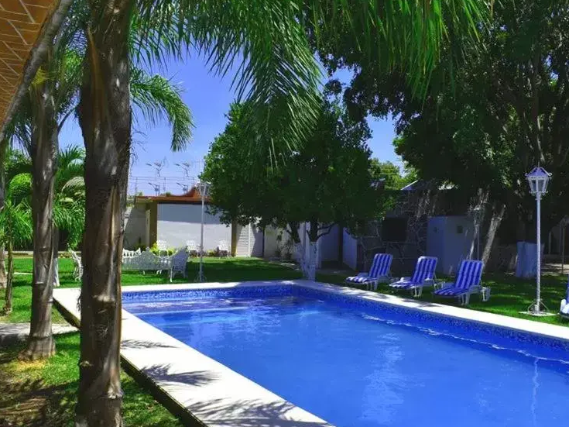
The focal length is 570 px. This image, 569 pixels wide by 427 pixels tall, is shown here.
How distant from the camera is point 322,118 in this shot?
17347 millimetres

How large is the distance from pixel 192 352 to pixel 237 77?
4.37 m

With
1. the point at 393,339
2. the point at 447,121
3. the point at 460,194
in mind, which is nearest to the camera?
the point at 393,339

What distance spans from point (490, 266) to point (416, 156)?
6414 mm

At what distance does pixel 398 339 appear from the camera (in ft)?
37.0

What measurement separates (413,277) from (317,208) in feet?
11.7

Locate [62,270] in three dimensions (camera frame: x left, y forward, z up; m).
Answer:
(7.92, 20.40, -2.02)

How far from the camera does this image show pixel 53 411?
219 inches

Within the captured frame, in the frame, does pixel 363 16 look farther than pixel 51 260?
No

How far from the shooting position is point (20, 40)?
13.2 feet

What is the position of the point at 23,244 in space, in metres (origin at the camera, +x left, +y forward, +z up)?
(5.46, 12.00, -0.65)

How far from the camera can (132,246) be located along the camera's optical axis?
30.4 m

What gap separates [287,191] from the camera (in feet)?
56.9

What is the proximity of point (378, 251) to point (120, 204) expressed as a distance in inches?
777

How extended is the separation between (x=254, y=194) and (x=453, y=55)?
14.6 metres

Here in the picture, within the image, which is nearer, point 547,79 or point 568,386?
point 568,386

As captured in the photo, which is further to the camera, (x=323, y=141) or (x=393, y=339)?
(x=323, y=141)

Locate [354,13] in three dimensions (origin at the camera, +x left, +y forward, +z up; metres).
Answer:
(-0.48, 3.84, 1.35)

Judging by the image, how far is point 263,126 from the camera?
588cm

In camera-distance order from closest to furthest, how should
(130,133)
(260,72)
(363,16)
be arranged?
(363,16), (130,133), (260,72)

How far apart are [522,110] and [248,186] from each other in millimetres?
9259

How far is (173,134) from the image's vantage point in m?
11.9

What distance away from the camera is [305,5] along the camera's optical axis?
4.79 meters
